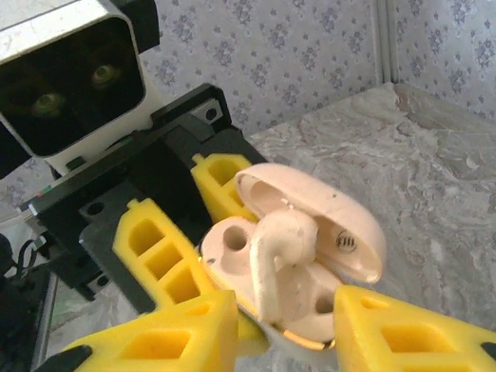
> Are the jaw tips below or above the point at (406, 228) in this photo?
In the photo, the jaw tips are below the point at (406, 228).
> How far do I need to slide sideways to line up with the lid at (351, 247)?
Roughly 1.7 centimeters right for the lid at (351, 247).
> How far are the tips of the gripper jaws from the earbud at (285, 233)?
Approximately 1.8 centimeters.
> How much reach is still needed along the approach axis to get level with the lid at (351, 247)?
It's 0.9 centimeters.
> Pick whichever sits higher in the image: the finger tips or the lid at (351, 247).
The lid at (351, 247) is higher in the image.
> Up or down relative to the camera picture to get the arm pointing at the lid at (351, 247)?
Up, toward the lid at (351, 247).
